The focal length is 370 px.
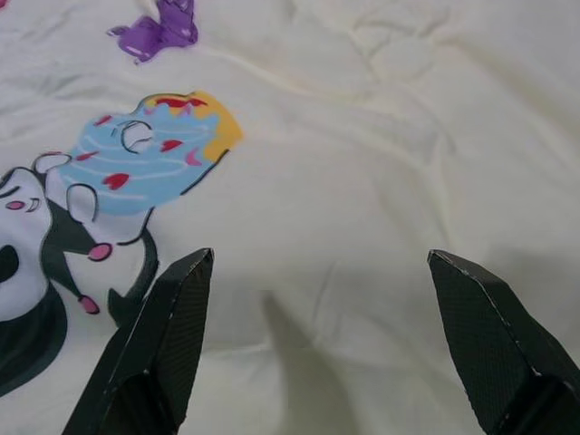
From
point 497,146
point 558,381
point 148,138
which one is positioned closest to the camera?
point 558,381

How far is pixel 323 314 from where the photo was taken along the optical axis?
0.17 meters

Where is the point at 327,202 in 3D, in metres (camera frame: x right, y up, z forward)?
(0.017, 0.005, 0.165)

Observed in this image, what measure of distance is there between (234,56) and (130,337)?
22.8 centimetres

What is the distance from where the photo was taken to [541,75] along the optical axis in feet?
0.52

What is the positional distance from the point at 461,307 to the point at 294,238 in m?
0.08

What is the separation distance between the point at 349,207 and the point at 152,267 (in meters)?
0.09

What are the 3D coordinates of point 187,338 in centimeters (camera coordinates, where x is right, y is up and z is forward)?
(-2.3, -2.7, 8.1)

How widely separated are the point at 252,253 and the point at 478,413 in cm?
10.3

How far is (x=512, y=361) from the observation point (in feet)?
0.23

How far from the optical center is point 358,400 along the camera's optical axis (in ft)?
0.51

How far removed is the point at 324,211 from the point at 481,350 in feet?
0.30

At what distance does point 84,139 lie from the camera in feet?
0.80

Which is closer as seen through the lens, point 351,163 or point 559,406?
point 559,406

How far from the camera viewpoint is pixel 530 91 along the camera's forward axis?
160 millimetres

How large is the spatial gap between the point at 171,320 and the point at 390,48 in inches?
7.17

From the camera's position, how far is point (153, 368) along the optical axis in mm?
65

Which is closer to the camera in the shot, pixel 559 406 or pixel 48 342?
pixel 559 406

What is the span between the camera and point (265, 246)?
16.1 centimetres

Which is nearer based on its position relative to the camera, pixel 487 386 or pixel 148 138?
pixel 487 386

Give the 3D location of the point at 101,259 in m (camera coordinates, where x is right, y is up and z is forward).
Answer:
(-0.090, -0.022, 0.176)

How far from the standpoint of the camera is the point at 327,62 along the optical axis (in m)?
0.21

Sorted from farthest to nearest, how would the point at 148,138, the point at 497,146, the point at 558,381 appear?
the point at 148,138 > the point at 497,146 > the point at 558,381
